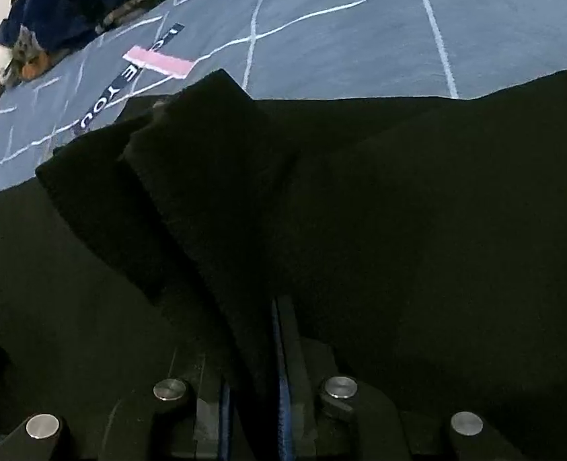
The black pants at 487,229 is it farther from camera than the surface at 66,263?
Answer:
No.
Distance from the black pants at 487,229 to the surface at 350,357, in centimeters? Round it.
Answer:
6
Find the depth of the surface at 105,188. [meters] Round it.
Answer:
0.08
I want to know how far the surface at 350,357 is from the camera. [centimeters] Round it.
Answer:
13
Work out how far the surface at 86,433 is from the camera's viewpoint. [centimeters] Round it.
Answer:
7
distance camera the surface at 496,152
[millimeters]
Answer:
137
